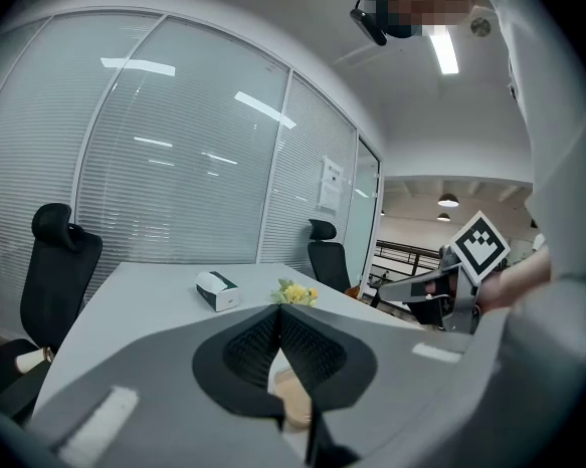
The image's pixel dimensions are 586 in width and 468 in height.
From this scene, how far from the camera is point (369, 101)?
73.54 inches

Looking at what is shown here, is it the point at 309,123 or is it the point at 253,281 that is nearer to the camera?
the point at 253,281

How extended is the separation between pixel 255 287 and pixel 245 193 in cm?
56.8

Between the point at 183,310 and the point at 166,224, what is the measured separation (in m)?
0.497

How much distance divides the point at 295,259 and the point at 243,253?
1.552 ft

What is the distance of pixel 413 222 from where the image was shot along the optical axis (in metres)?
4.362

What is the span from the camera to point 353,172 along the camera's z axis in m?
1.689

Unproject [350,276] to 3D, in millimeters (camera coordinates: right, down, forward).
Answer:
(861, 639, 2174)

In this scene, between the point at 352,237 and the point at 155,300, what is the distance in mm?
2023

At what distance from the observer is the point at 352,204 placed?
178.2 centimetres

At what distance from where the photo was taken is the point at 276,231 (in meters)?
1.099

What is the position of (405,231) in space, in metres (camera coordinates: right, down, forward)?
(3.783, -0.074, 4.510)

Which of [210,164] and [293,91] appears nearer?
[210,164]

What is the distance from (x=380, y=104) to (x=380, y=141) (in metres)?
0.855

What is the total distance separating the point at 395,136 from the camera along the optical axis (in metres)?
2.310

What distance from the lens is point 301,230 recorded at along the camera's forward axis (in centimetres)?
126.3

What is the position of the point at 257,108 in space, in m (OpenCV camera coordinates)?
(-0.223, -0.843, 0.825)

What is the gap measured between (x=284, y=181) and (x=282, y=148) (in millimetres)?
247

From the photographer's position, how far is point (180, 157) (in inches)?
24.02

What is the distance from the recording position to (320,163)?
1.293 metres

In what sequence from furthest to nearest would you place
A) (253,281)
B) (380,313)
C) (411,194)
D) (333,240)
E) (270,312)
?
1. (411,194)
2. (333,240)
3. (253,281)
4. (380,313)
5. (270,312)

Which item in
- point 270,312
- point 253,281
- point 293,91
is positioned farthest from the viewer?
point 293,91

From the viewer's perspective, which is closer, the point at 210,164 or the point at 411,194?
the point at 210,164
